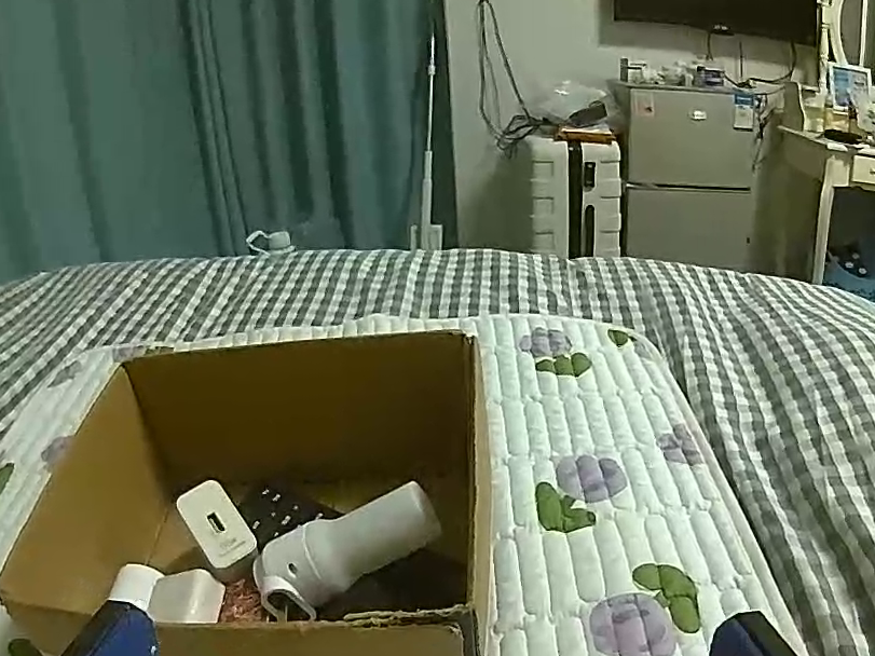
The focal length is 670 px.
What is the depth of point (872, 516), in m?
0.311
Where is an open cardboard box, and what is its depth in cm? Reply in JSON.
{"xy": [319, 654], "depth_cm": 24.4}
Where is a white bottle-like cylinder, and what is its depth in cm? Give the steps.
Location: (352, 551)
Edge pixels: (260, 595), (433, 509)
Apparent size = sqrt((433 - 260)^2 + (595 - 509)^2) = 193 px
True size ≈ 9.8 cm
Depth = focal length * true size / apparent size = 670 * 9.8 / 193 = 34.0 cm
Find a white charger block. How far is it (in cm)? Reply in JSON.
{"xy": [217, 530], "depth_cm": 34.4}
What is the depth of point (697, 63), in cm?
189.3
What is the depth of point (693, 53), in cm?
188.1
